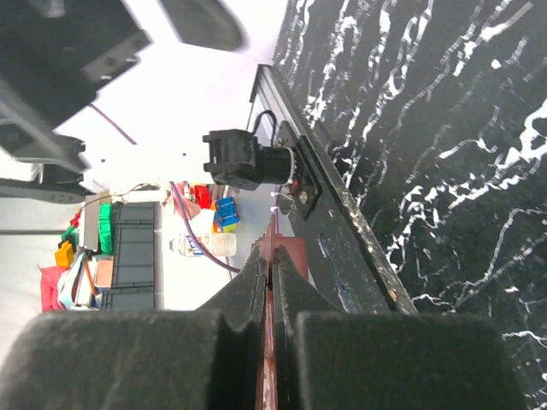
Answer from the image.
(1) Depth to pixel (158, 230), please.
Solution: Approximately 9.4 feet
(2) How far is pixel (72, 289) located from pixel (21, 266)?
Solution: Approximately 2.3 feet
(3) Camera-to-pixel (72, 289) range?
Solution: Approximately 7.5 feet
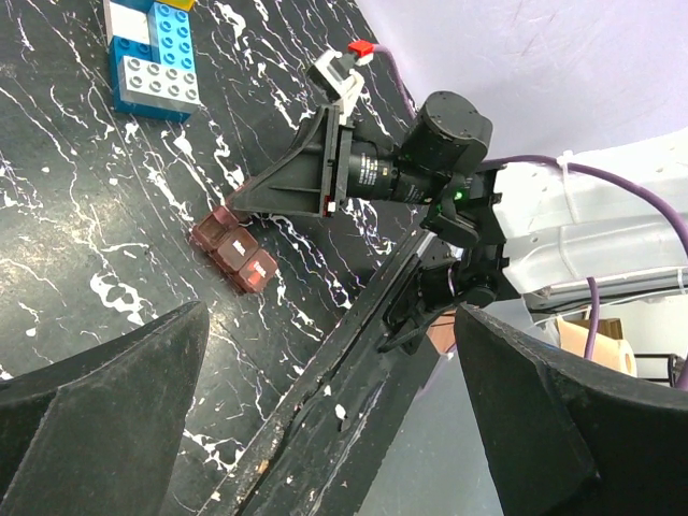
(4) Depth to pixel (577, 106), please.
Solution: Approximately 2.1 feet
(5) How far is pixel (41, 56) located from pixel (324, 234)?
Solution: Approximately 1.0 feet
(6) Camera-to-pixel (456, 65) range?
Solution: Approximately 2.2 feet
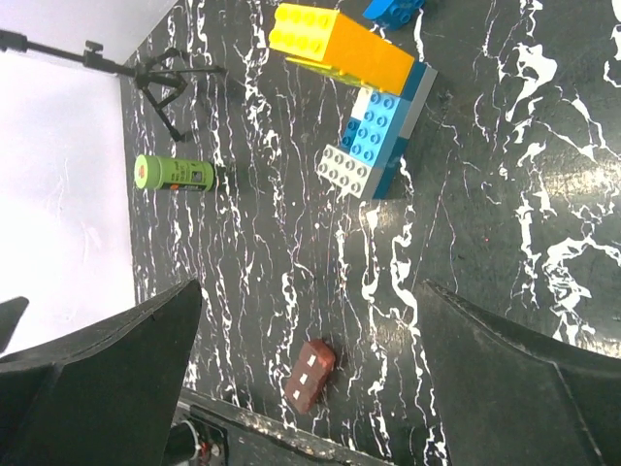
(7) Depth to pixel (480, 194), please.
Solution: Approximately 1.0 feet
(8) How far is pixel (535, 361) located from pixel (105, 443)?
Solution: Approximately 0.3 feet
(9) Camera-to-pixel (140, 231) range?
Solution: Approximately 2.7 feet
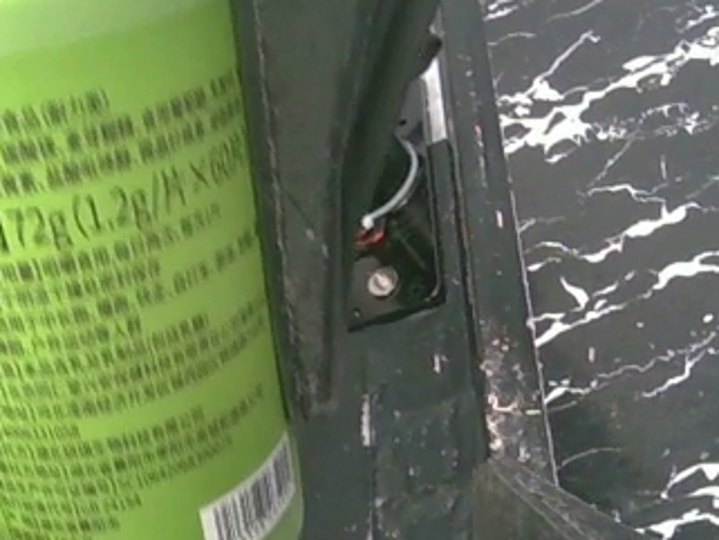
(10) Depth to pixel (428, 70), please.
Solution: Approximately 2.1 feet
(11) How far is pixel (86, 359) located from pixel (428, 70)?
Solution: Approximately 1.9 feet
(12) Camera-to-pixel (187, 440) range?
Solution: Approximately 0.3 feet
